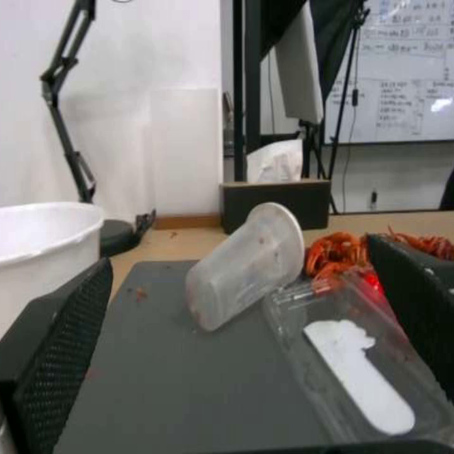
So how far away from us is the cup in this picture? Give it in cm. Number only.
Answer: 34.2
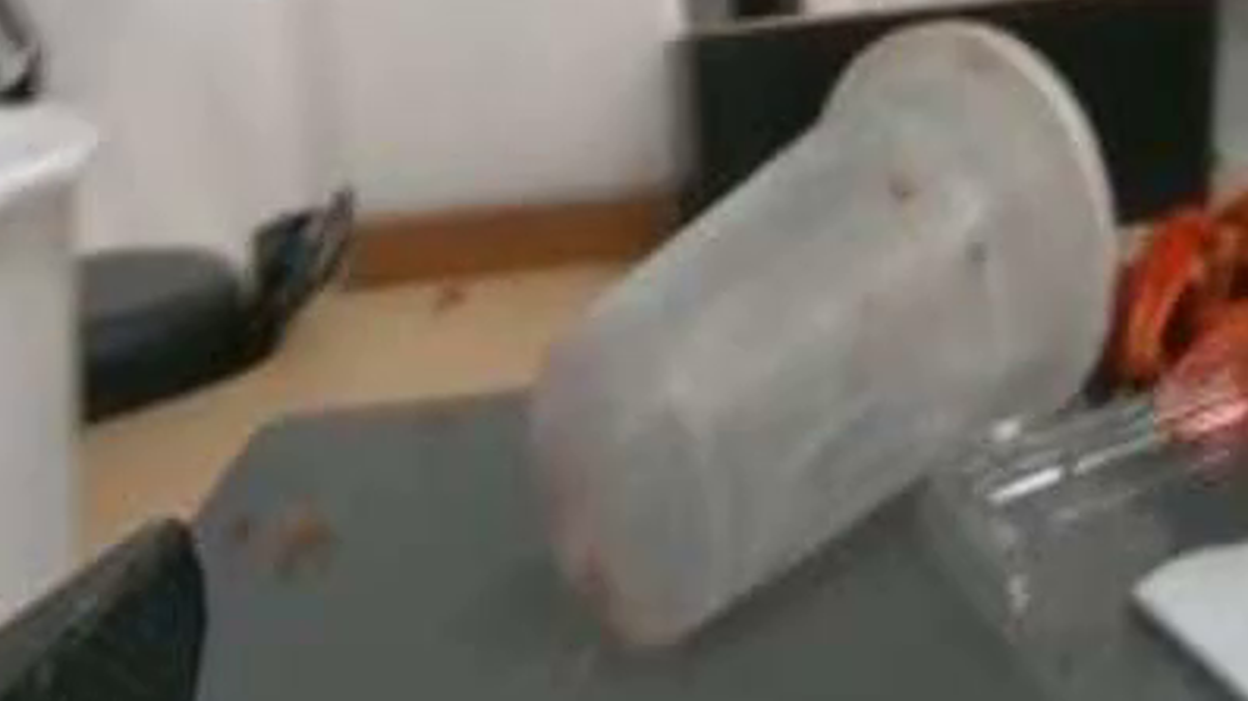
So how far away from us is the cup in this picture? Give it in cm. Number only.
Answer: 34.0
